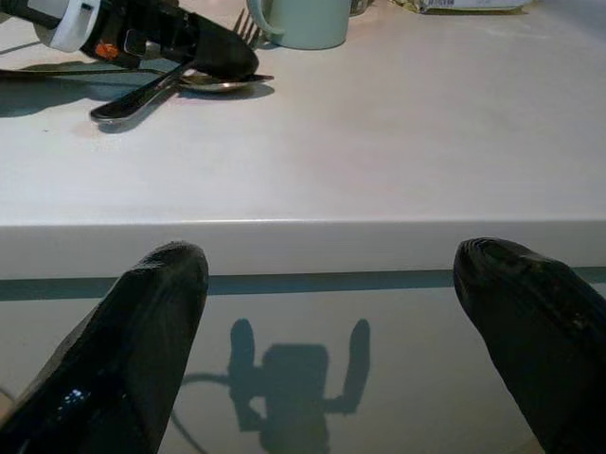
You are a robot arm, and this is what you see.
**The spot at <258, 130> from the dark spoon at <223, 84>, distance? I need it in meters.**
0.053

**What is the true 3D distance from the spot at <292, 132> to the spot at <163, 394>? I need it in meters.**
0.174

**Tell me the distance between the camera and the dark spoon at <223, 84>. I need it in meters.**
0.251

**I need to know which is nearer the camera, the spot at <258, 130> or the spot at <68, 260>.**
spot at <68, 260>

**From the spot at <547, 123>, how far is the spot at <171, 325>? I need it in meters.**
0.268

